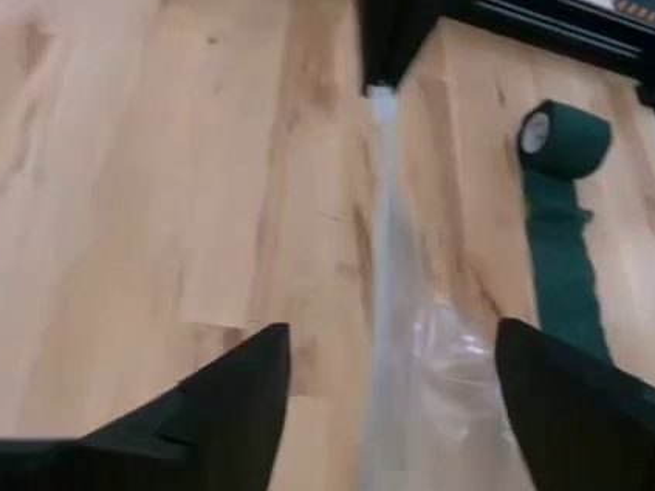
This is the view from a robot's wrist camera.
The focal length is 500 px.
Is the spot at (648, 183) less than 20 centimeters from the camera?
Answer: No
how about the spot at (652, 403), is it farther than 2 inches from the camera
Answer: Yes
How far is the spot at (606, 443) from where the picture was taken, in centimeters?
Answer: 6.6 centimeters
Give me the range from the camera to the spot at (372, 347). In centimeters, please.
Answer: 27.0 centimeters
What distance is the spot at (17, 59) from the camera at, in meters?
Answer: 0.298 meters
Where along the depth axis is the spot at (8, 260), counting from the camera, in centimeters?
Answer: 24.0 centimeters
